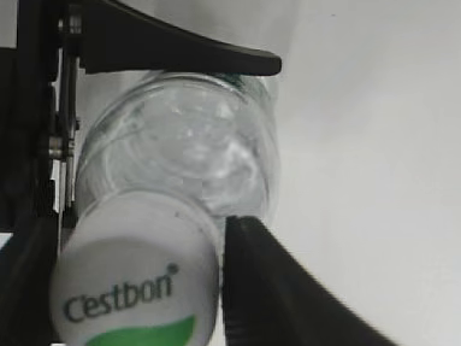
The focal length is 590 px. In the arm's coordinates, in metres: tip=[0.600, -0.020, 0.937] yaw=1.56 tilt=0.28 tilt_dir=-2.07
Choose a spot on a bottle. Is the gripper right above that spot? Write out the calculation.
Bottle: at (181, 141)
Where the gripper would land: (142, 260)
Gap right in the image ≈ 0.001 m
Gap up in the image ≈ 0.014 m
Image right, in the arm's axes = (cos(yaw), sin(yaw)) = (cos(1.56), sin(1.56)) = (0.011, 1.000)
Image up, in the arm's axes = (-sin(yaw), cos(yaw)) = (-1.000, 0.011)
Move = gap right × image right + gap up × image up = 0.001 × (0.011, 1.000) + 0.014 × (-1.000, 0.011) = (-0.014, 0.001) m
Target = tip + move = (0.600, -0.020) + (-0.014, 0.001) = (0.586, -0.019) m
Distance to move = √((-0.014)² + 0.001²) = 0.014 m
Lined up (within 0.02 m)? 0.014 < 0.02, so yes
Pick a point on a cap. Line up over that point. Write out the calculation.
Cap: at (139, 280)
Where the gripper would land: (142, 260)
Gap right in the image ≈ 0.004 m
Gap up in the image ≈ 0.007 m, ignoring height (the point only appears below the landing spot because of the viewpoint)
Image right, in the arm's axes = (cos(yaw), sin(yaw)) = (cos(1.56), sin(1.56)) = (0.011, 1.000)
Image up, in the arm's axes = (-sin(yaw), cos(yaw)) = (-1.000, 0.011)
Move = gap right × image right + gap up × image up = 0.004 × (0.011, 1.000) + 0.007 × (-1.000, 0.011) = (-0.007, 0.004) m
Target = tip + move = (0.600, -0.020) + (-0.007, 0.004) = (0.593, -0.016) m
Distance to move = √((-0.007)² + 0.004²) = 0.008 m
Lined up before the move (within 0.02 m)? 0.008 < 0.02, so yes
